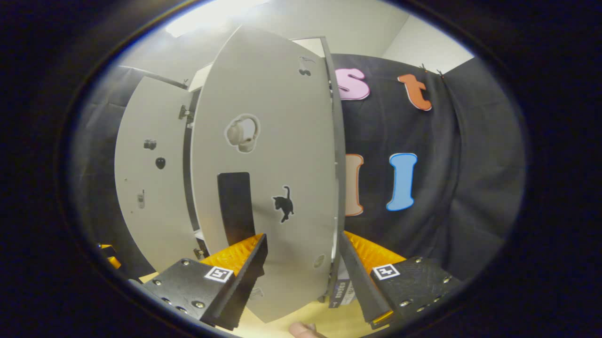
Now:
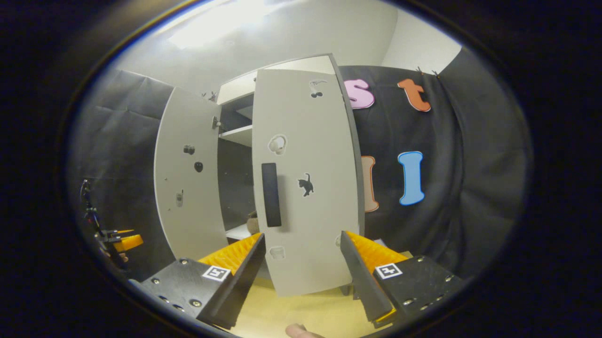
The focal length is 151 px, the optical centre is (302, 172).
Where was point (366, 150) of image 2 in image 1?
[355, 147]
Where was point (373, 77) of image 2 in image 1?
[370, 68]
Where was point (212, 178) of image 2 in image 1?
[176, 176]
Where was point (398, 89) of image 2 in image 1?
[397, 83]
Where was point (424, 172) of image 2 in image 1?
[416, 177]
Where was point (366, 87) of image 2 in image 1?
[361, 77]
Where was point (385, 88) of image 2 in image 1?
[383, 81]
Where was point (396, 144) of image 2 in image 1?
[389, 144]
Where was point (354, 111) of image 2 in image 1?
[344, 102]
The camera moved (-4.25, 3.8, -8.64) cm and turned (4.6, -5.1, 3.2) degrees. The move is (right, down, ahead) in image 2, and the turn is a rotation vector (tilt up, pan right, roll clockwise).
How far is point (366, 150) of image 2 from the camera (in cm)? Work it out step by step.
In image 1: (355, 147)
Lens distortion: small
Corrected for the turn = (355, 147) rotated by (-4.6, 5.1, -3.2) degrees = (369, 155)
Shift in y = 155 − 150 = 5 px, too small to triangulate
Depth by eye ≈ 70.1 cm
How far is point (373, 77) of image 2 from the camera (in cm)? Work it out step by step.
In image 1: (370, 68)
Lens distortion: too large to triangulate
Depth by eye ≈ 66.2 cm
